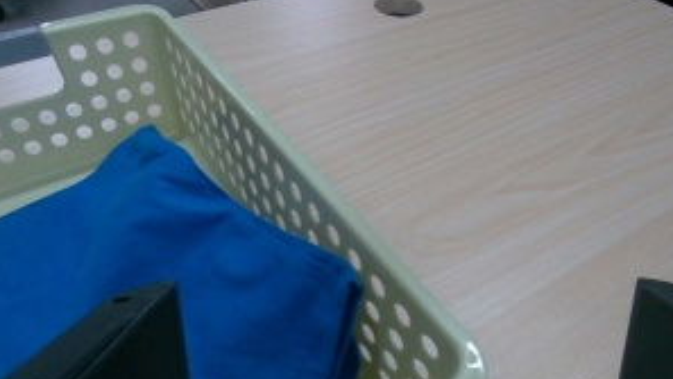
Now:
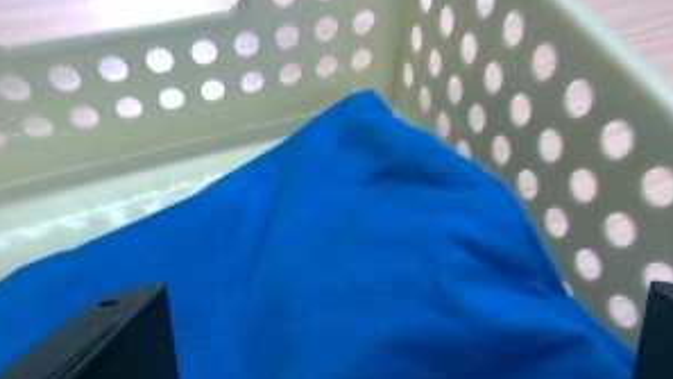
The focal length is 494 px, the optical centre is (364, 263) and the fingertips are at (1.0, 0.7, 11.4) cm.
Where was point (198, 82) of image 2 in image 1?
[48, 136]
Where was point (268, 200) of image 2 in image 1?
[94, 196]
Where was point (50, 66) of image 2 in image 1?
out of view
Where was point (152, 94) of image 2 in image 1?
[20, 146]
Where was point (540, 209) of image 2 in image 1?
[246, 182]
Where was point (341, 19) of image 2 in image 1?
[131, 88]
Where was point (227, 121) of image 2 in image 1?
[75, 158]
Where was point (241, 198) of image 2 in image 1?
[77, 194]
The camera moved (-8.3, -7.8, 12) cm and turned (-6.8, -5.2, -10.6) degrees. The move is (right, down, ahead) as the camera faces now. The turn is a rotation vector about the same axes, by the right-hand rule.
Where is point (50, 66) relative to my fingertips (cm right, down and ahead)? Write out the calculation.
Same point in image 1: out of view, so can't triangulate
Depth ≈ 15.2 cm
Right of the camera = (x - centre x) · depth / focal length = (50 - 364) · 15.2 / 494 = -9.7 cm
Down from the camera = (y - centre y) · depth / focal length = (66 - 263) · 15.2 / 494 = -6.1 cm
From the fingertips = (right, down, depth) - fingertips = (-9.7, -6.1, 15.2) - (1.0, 0.7, 11.4) = (-10.7, -6.8, 3.8) cm
Would the fingertips close on that exact spot? no
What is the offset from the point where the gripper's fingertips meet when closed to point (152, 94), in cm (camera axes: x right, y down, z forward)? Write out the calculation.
Same point in image 1: (20, 146)
Lens distortion: small
Without the rotation = (20, 146) rotated by (6.8, 5.2, 10.6) degrees = (102, 33)
Shift in y = 33 - 94 = -61 px
Pixels from centre = 33 - 263 = -230 px
Depth = (focal length · move down - pixels from centre · move ahead) / shift = (494 · (-7.8) - (-230) · 12) / (-61) = (-3853.2 - (-2760)) / (-61) = -1093.2 / (-61) = 17.9 cm
Right of the camera = (x - centre x) · depth / focal length = (152 - 364) · 17.9 / 494 = -7.7 cm
Down from the camera = (y - centre y) · depth / focal length = (94 - 263) · 17.9 / 494 = -6.1 cm
From the fingertips = (right, down, depth) - fingertips = (-7.7, -6.1, 17.9) - (1.0, 0.7, 11.4) = (-8.7, -6.8, 6.5) cm
Would the fingertips close on that exact spot? no
